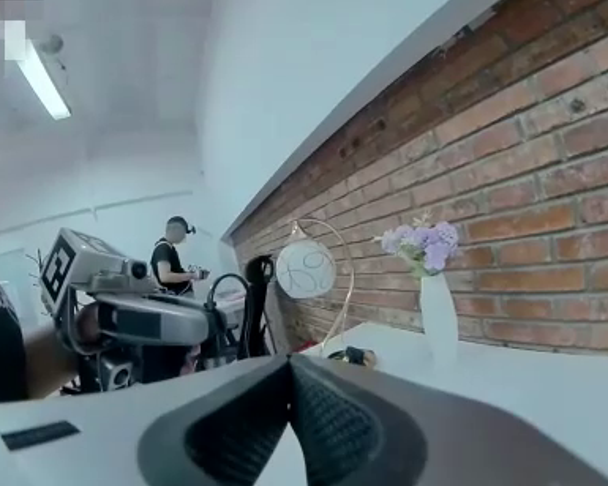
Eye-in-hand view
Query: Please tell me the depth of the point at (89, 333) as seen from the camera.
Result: I'd say 15.4 cm.
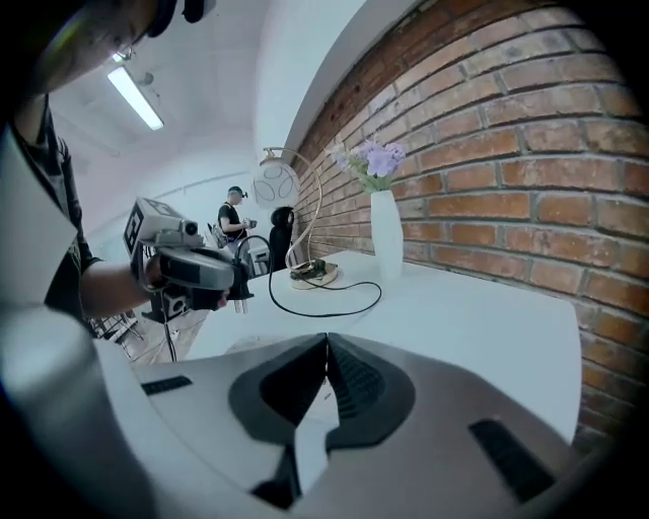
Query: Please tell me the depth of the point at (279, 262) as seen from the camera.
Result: I'd say 139.6 cm.
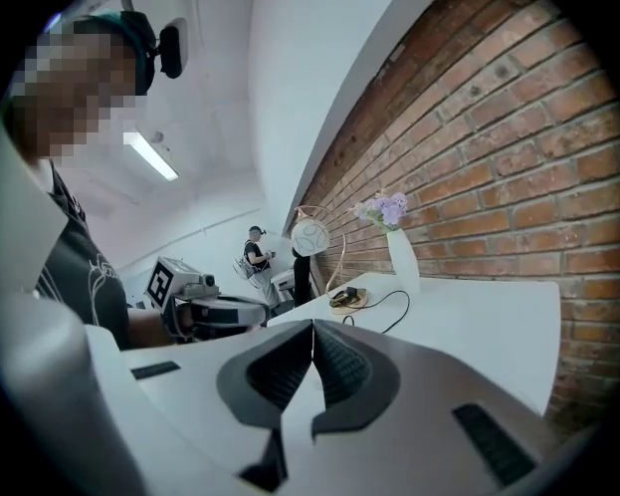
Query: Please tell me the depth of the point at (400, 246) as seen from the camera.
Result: I'd say 40.3 cm.
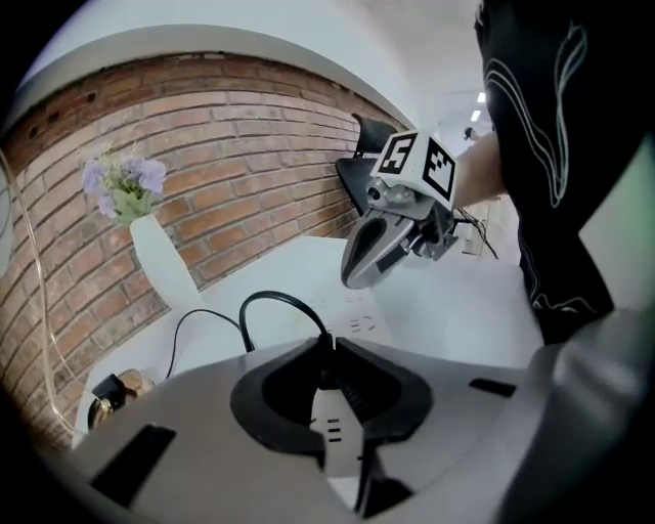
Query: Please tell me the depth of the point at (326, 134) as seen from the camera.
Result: I'd say 57.8 cm.
